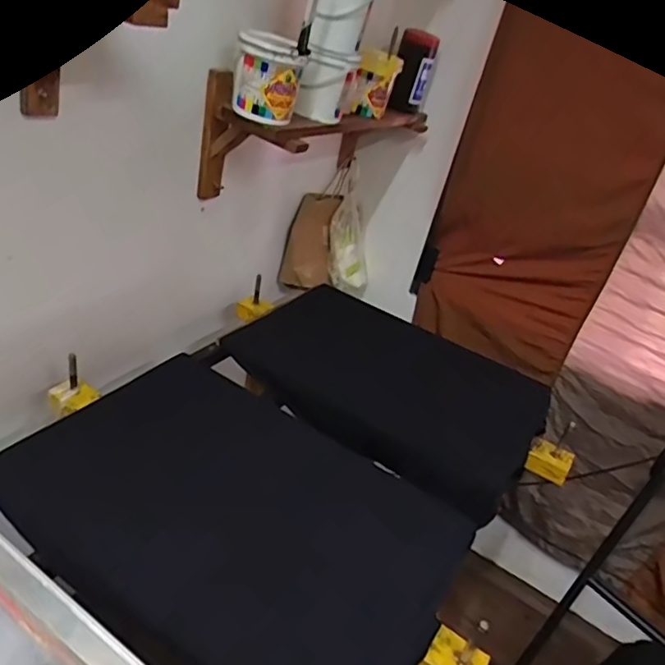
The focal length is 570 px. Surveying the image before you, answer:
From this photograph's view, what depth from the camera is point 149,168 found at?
149.7cm

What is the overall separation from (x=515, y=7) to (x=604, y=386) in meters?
0.949

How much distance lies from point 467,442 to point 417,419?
0.436 feet

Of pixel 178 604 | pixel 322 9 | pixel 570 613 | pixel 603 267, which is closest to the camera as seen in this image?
pixel 178 604

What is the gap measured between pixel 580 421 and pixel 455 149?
31.44 inches

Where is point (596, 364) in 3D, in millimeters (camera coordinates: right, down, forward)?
(693, 85, 1508)

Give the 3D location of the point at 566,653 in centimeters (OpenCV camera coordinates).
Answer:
(68.0, 93.6, 167.4)

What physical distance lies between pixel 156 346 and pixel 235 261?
310 millimetres

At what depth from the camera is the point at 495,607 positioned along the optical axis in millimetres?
1737

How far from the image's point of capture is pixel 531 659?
166.7 centimetres

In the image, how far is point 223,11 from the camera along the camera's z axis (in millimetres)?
1275

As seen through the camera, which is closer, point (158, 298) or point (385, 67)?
point (385, 67)

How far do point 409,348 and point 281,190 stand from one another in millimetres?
497

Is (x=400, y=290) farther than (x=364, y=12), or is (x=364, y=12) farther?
(x=400, y=290)

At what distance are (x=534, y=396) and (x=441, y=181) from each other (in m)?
0.581

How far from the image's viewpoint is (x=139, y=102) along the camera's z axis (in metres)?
1.438

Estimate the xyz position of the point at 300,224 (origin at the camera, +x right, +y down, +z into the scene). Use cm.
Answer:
(-8.4, -28.6, 152.4)

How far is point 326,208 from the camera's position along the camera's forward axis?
1549 millimetres

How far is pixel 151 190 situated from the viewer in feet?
4.974

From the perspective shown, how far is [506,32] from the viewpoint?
3.757ft

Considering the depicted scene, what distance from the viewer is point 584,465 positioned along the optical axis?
1528mm

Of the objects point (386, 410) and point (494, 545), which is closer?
point (386, 410)

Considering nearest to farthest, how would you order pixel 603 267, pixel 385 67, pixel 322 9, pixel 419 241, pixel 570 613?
pixel 322 9 < pixel 385 67 < pixel 603 267 < pixel 419 241 < pixel 570 613
